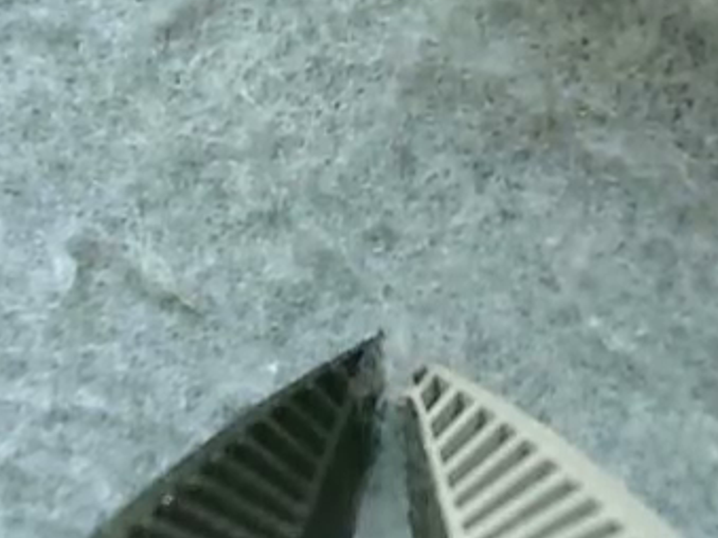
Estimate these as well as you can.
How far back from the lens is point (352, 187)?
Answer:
roughly 14.1 centimeters
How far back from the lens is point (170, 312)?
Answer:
roughly 14.6 centimeters
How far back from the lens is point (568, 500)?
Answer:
roughly 9.5 centimeters
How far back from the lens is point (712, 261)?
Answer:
roughly 13.0 centimeters
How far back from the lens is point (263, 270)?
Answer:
roughly 14.3 centimeters
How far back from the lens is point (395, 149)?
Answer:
roughly 14.0 centimeters
